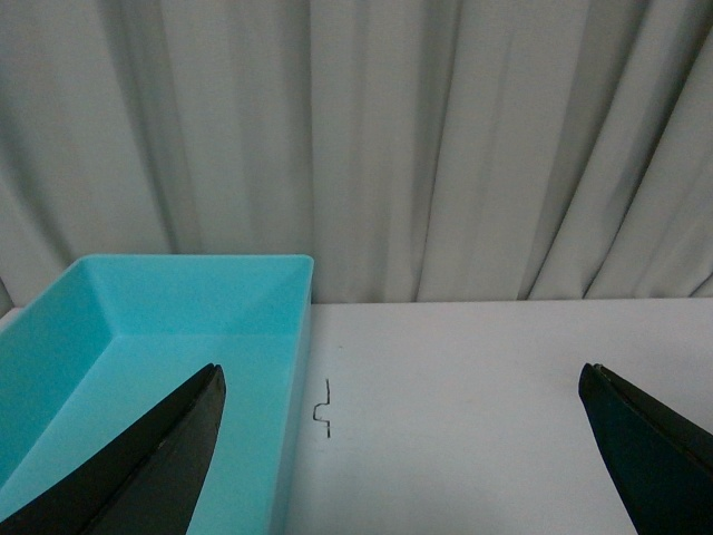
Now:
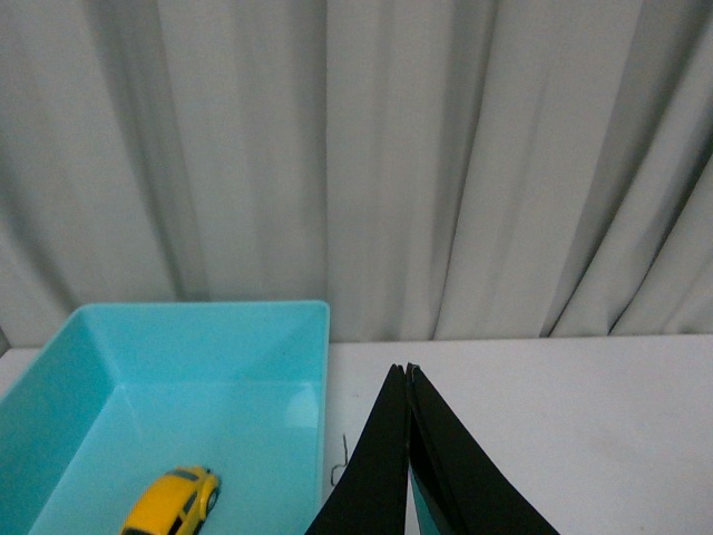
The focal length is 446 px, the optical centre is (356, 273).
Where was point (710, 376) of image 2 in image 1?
[673, 336]
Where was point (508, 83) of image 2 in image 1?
[479, 48]
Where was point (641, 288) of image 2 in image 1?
[610, 253]
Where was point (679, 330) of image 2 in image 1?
[648, 294]
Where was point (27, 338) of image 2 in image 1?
[28, 294]
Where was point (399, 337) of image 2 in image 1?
[383, 298]
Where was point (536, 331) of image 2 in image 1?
[513, 294]
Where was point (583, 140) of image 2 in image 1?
[549, 105]
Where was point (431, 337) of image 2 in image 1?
[414, 298]
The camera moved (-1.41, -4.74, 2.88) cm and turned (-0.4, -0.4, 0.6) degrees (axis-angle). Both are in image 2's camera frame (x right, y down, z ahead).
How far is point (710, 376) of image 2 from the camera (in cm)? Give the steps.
In image 1: (673, 336)
Lens distortion: small
Corrected for the turn = (673, 336) rotated by (0.4, 0.4, -0.6) degrees = (678, 330)
Shift in y = 330 - 376 = -46 px
Pixels from centre = 330 - 273 = 57 px
Depth = (focal length * move down - pixels from centre * move ahead) / shift = (446 * (-4.74) - 57 * 2.88) / (-46) = (-2114.04 - 164.16) / (-46) = -2278.2 / (-46) = 49.5 cm
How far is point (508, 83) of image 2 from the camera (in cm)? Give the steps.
In image 1: (479, 48)
Lens distortion: small
Corrected for the turn = (479, 48) rotated by (0.4, 0.4, -0.6) degrees = (480, 42)
Shift in y = 42 - 83 = -41 px
Pixels from centre = 42 - 273 = -231 px
Depth = (focal length * move down - pixels from centre * move ahead) / shift = (446 * (-4.74) - (-231) * 2.88) / (-41) = (-2114.04 - (-665.28)) / (-41) = -1448.76 / (-41) = 35.3 cm
